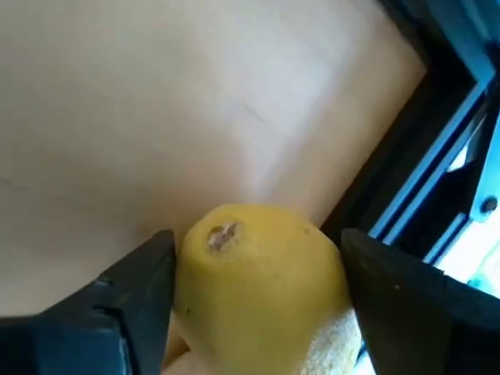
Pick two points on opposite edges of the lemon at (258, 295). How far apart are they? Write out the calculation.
Real span: about 4.5 cm
Edge pixels: (175, 295), (348, 295)
Span in the image = 348 - 175 = 173 px
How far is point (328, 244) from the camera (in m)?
0.098
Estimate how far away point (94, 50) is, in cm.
8.7
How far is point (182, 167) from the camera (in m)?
0.113
